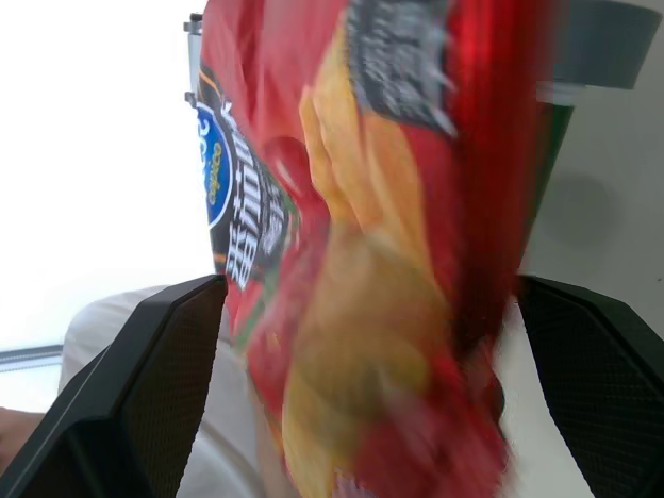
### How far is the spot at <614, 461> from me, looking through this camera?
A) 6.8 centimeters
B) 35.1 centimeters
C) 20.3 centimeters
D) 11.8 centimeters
A

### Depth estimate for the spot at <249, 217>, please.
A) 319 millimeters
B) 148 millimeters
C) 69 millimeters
B

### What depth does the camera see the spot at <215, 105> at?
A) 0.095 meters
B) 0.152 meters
B

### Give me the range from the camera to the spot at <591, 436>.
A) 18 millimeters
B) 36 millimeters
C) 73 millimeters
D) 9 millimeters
C

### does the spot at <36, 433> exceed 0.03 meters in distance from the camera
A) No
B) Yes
B

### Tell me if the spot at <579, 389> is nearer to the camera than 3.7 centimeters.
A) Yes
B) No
B

